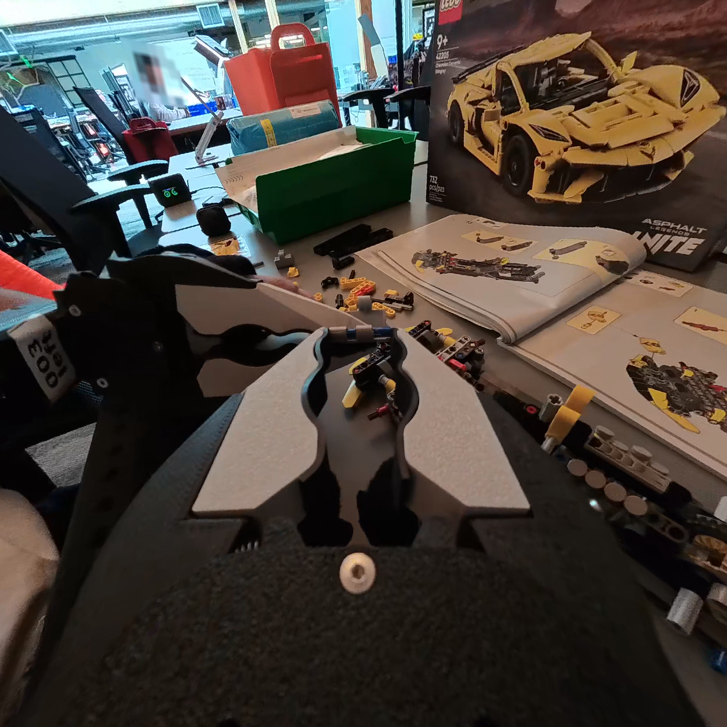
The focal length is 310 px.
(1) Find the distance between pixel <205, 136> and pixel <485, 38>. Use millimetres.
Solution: They're about 1186 mm apart.
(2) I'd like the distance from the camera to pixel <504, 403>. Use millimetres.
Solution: I'd estimate 183 mm.
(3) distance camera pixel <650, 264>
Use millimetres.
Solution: Somewhere near 328 mm.
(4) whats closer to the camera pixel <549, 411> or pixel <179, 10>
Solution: Pixel <549, 411>.
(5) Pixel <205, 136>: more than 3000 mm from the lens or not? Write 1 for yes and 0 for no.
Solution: 0
